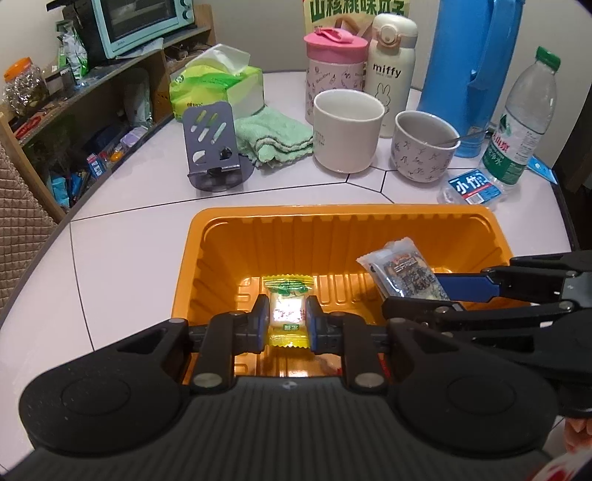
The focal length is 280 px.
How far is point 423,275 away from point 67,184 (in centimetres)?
96.4

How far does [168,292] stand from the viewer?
9.86 inches

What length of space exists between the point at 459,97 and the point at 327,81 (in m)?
0.19

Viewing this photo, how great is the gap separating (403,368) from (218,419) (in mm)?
55

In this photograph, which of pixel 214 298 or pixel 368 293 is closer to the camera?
pixel 214 298

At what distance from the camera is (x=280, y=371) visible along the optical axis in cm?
20.3

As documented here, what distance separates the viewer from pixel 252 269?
0.820 feet

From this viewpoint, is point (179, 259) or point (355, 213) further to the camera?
point (179, 259)

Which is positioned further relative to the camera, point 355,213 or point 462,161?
point 462,161

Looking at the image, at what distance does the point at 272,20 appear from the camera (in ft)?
2.76

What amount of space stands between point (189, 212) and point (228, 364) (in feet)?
0.89

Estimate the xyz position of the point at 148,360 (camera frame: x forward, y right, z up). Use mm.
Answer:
(64, -39, -35)

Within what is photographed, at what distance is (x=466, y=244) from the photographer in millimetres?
229

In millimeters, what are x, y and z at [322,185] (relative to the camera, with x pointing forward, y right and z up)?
(332, 42, 59)

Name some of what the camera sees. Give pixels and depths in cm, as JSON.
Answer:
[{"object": "white table", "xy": [122, 259], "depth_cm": 27.3}, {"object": "yellow-wrapped candy", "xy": [288, 296], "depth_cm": 15.7}]

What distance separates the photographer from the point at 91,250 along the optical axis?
0.922 feet

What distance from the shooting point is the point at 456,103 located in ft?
1.03

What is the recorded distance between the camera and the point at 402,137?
28.9 centimetres
